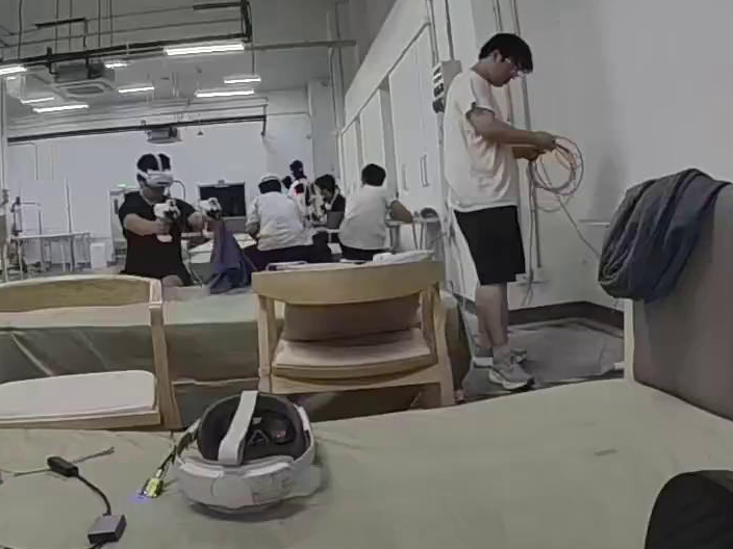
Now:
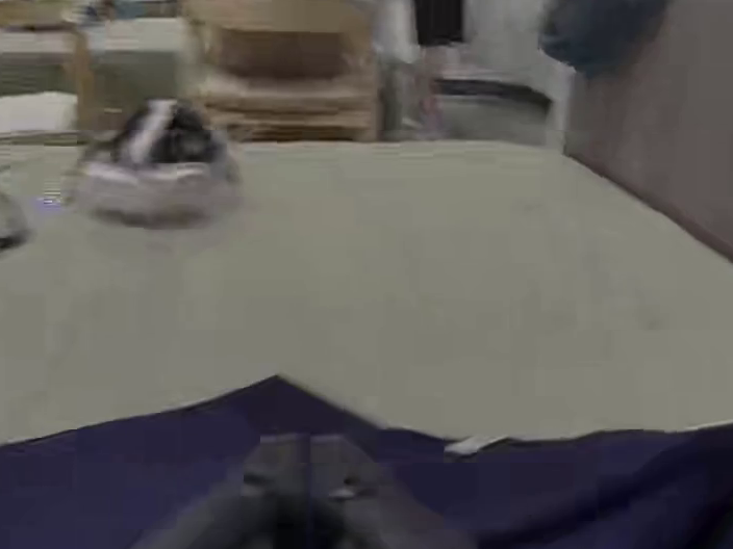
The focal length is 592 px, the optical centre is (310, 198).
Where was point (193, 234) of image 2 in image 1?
[288, 523]
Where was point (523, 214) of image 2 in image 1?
[607, 460]
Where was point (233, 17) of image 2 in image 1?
[302, 293]
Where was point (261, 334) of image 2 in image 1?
out of view
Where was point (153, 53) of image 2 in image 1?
[227, 324]
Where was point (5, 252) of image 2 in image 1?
[105, 546]
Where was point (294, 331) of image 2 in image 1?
out of view
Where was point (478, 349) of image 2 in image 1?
out of view
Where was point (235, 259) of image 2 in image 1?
[333, 548]
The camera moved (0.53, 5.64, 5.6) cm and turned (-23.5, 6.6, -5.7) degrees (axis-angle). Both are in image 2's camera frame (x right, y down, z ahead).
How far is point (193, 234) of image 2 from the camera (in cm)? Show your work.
In image 1: (288, 523)
Lens distortion: too large to triangulate
Estimated depth ~ 69.1 cm
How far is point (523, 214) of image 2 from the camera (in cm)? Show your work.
In image 1: (607, 460)
Lens distortion: too large to triangulate
Estimated depth ~ 79.7 cm
